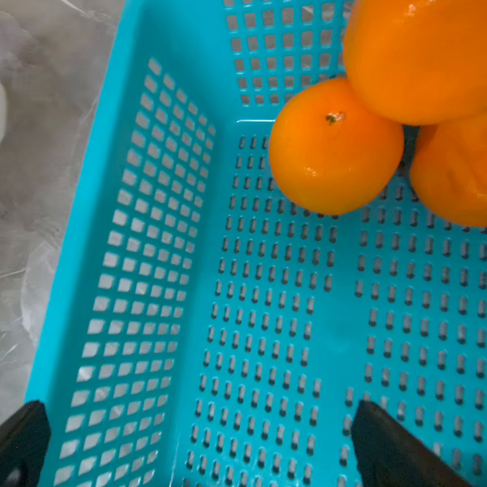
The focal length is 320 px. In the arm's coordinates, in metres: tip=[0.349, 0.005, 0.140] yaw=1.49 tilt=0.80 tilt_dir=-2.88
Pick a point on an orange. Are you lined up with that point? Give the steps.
Orange: at (457, 17)
Spot straight below the gripper: (262, 375)
Offset right in the image ≈ 0.091 m
Offset up in the image ≈ 0.125 m
Image right, in the arm's axes = (cos(yaw), sin(yaw)) = (cos(1.49), sin(1.49)) = (0.081, 0.997)
Image up, in the arm's axes = (-sin(yaw), cos(yaw)) = (-0.997, 0.081)
Move = offset right × image right + offset up × image up = 0.091 × (0.081, 0.997) + 0.125 × (-0.997, 0.081) = (-0.117, 0.101) m
New position = tip + move = (0.349, 0.005) + (-0.117, 0.101) = (0.232, 0.106) m
Length of the move = √((-0.117)² + 0.101²) = 0.155 m
Lined up (within 0.02 m)? 0.155 ≥ 0.02, so no
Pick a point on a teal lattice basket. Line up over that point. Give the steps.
Teal lattice basket: at (236, 313)
Spot straight below the gripper: (262, 375)
Offset right in the image ≈ -0.015 m
Offset up in the image ≈ 0.037 m
Image right, in the arm's axes = (cos(yaw), sin(yaw)) = (cos(1.49), sin(1.49)) = (0.081, 0.997)
Image up, in the arm's axes = (-sin(yaw), cos(yaw)) = (-0.997, 0.081)
Move = offset right × image right + offset up × image up = -0.015 × (0.081, 0.997) + 0.037 × (-0.997, 0.081) = (-0.038, -0.012) m
New position = tip + move = (0.349, 0.005) + (-0.038, -0.012) = (0.311, -0.007) m
Length of the move = √((-0.038)² + (-0.012)²) = 0.040 m
Lined up already (within 0.02 m)? 0.040 ≥ 0.02, so no
